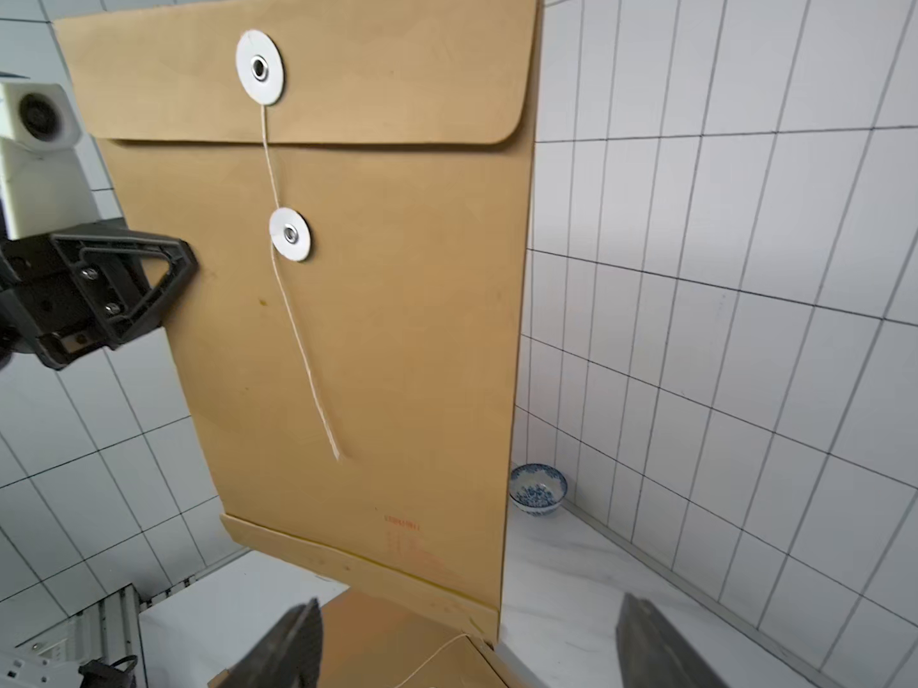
**Question:** In the end effector frame, what up/down move lines me up with the small white washer at (x=287, y=224), in cm?
**Answer:** Up: 5.8 centimetres

**Question:** Work out how far left or right the small white washer at (x=287, y=224) is from the claw. Give it in cm.
**Answer:** Left: 9.3 centimetres

**Question:** What is the depth value of the small white washer at (x=287, y=224), in cm?
**Answer:** 21.6 centimetres

